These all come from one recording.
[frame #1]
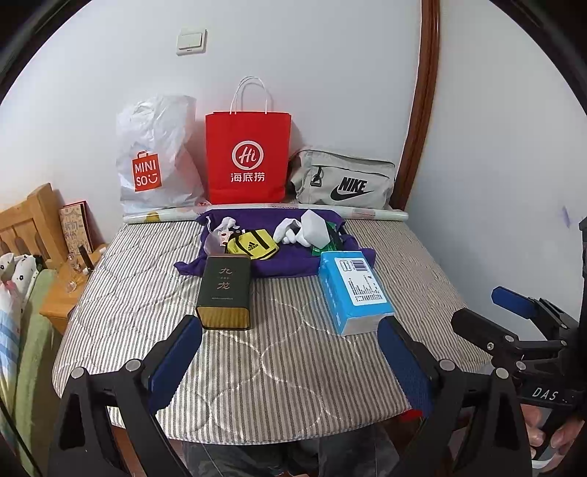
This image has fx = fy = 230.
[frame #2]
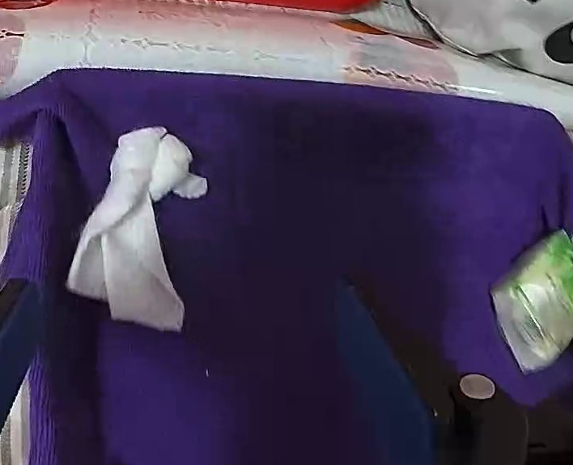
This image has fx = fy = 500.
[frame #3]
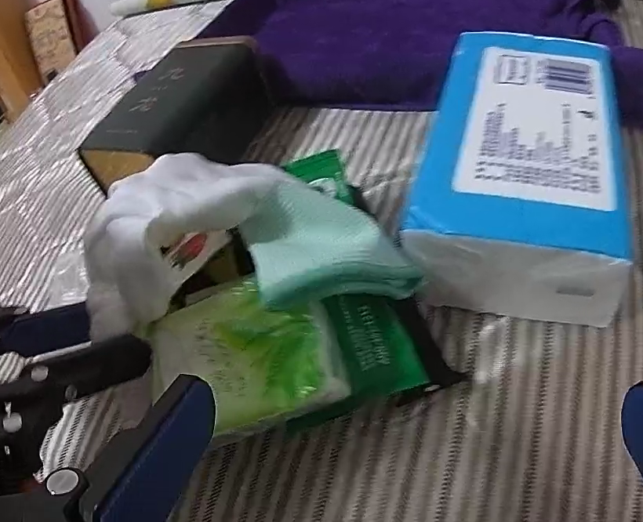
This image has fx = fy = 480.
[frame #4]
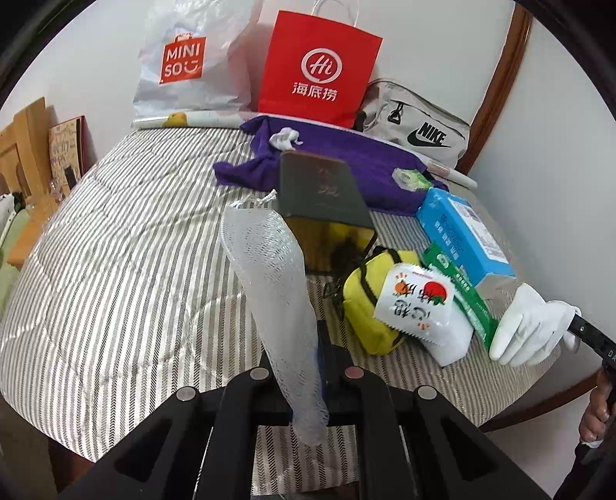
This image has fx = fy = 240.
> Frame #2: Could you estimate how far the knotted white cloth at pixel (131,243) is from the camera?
Maybe 19.7 cm.
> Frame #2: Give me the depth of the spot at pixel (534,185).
Roughly 31.1 cm.
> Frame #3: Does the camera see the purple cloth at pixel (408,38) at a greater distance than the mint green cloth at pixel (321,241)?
yep
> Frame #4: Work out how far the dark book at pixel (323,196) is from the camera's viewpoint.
About 18.4 cm.
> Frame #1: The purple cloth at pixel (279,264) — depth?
That's 42.9 cm.
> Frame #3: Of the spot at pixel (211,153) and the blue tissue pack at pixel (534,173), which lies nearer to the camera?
Looks like the blue tissue pack at pixel (534,173).
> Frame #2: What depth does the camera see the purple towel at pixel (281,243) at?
About 23.7 cm from the camera.
